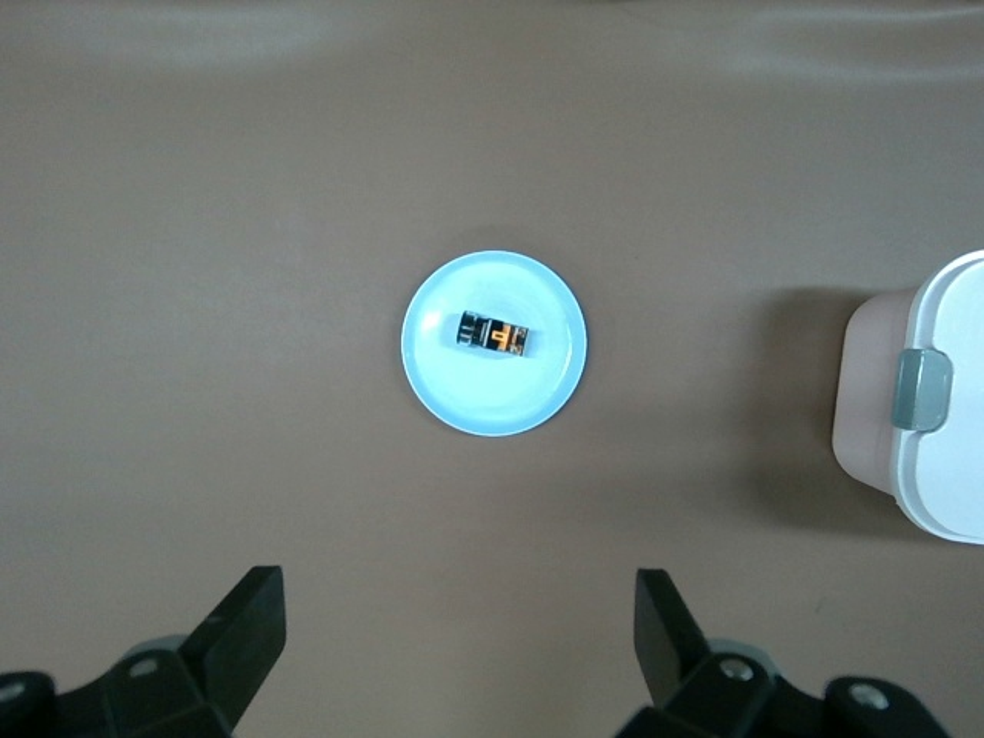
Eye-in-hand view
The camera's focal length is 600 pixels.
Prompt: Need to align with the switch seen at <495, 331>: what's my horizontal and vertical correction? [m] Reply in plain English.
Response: Aiming the tool tip at the switch seen at <495, 331> without moving forward requires 0.009 m right and 0.068 m up.

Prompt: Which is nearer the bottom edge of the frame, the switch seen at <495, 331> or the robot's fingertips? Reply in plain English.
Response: The robot's fingertips are closer to the bottom edge than the switch seen at <495, 331>.

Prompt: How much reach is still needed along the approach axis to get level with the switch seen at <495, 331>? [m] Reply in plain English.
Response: Only counting the approach direction, the switch seen at <495, 331> is forward of the fingertip plane by 0.420 m.

